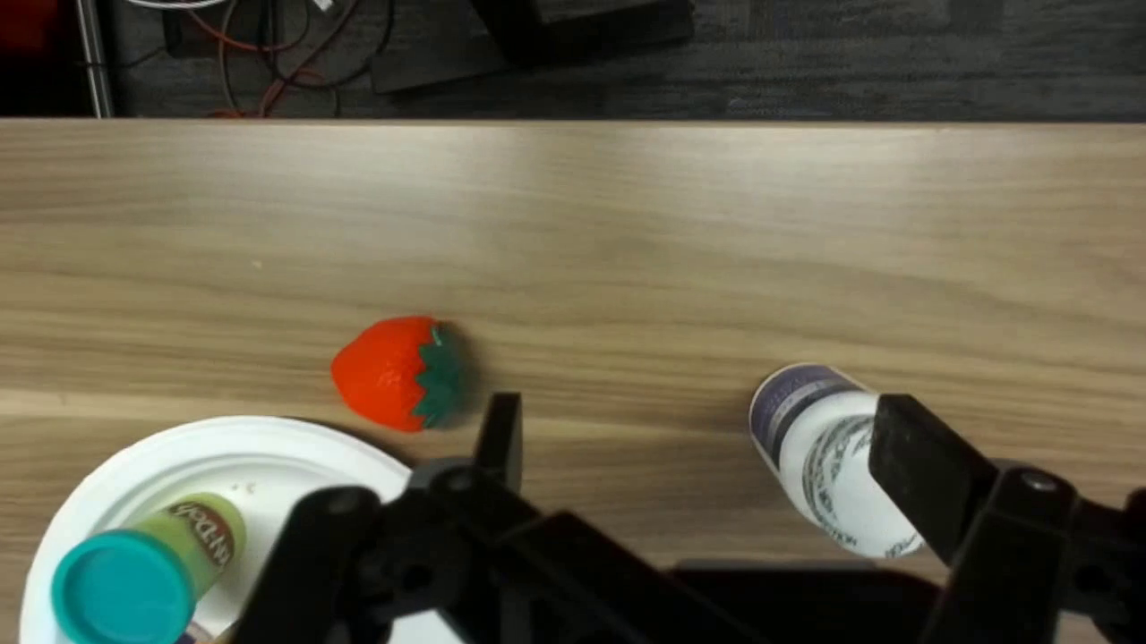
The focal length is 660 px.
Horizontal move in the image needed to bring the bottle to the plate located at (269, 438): left.
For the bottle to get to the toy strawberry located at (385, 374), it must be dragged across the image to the left.
